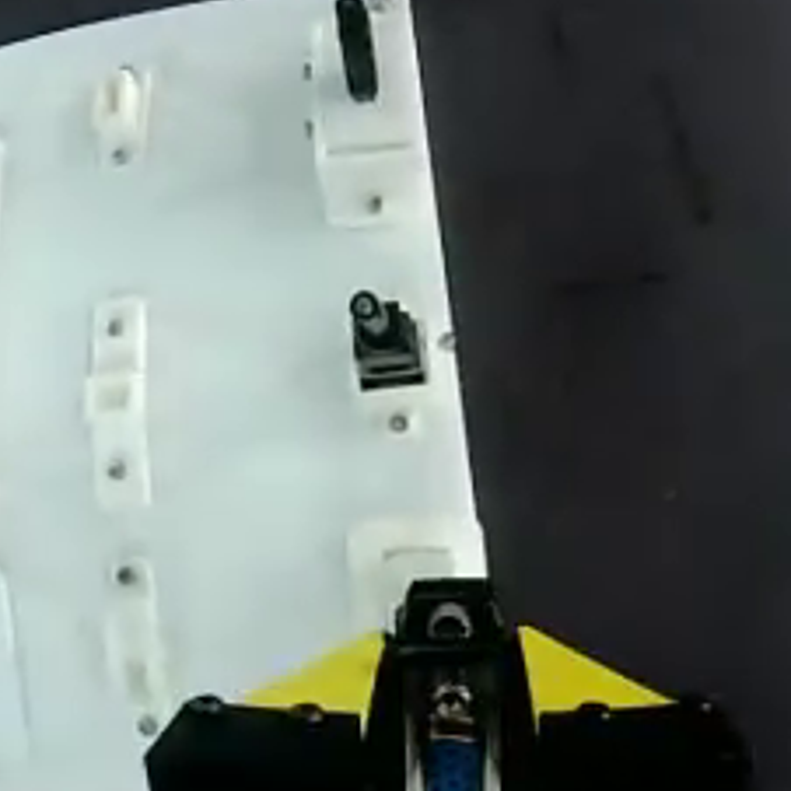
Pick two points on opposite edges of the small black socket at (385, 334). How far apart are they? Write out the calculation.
Actual span: about 2.1 cm
Opposite edges: (381, 299), (392, 386)
Apparent span = sqrt((392 - 381)^2 + (386 - 299)^2) = 88 px
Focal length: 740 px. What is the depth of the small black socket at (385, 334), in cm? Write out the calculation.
Distance from the camera = focal length * actual span / apparent span = 740 * 2.1 / 88 = 17.7 cm
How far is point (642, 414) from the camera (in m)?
0.211
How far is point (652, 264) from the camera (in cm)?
22.1
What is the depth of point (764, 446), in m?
0.212
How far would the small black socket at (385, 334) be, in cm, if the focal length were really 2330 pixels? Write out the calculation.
Distance from the camera = focal length * actual span / apparent span = 2330 * 2.1 / 88 = 55.6 cm
